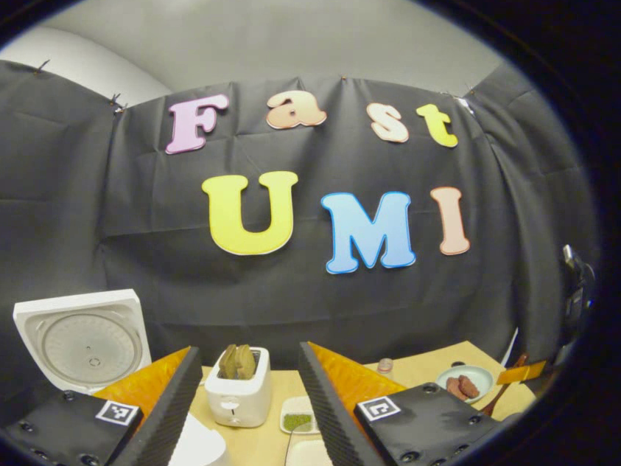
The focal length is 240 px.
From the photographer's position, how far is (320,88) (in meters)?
0.91

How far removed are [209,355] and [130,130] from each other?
1.27 metres

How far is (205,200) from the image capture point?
810 millimetres

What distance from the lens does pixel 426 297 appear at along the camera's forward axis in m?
0.86

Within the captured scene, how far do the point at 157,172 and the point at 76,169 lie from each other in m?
0.39

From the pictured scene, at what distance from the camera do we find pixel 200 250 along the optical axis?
2.588ft

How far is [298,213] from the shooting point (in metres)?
0.85

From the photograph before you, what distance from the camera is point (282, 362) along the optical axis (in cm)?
79.8

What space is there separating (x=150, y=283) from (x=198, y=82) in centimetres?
260.7

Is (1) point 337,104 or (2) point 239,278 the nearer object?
(2) point 239,278

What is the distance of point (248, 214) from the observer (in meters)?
0.84

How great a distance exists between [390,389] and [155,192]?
1002mm

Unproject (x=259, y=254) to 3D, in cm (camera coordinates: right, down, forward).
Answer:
(-18.1, 8.8, 81.9)

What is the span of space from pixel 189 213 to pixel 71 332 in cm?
66.2

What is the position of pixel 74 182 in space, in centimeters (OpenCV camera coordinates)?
(-93.4, -27.2, 56.9)

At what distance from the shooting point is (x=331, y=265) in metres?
0.85

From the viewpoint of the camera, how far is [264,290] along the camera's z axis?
81.2 cm

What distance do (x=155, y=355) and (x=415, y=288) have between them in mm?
1151

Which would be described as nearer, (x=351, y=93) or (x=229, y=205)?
(x=229, y=205)

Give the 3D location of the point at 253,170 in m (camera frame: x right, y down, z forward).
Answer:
(-0.210, -0.274, 0.852)
